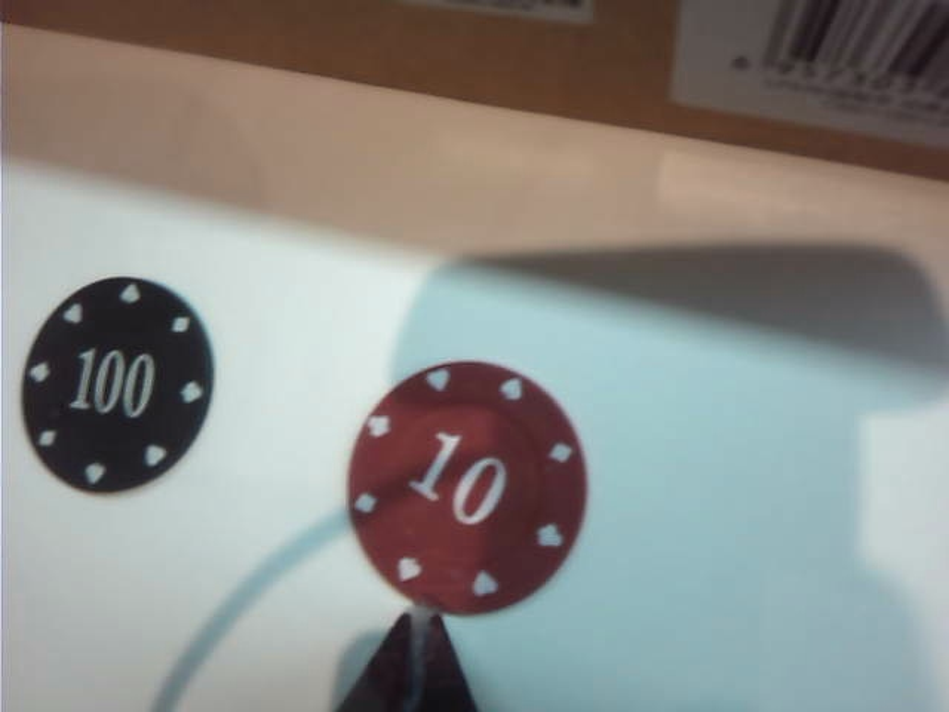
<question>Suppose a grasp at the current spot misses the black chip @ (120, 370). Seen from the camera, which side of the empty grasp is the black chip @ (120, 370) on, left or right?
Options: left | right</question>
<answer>left</answer>
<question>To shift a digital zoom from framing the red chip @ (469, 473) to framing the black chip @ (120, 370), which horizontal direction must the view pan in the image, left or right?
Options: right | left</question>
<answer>left</answer>
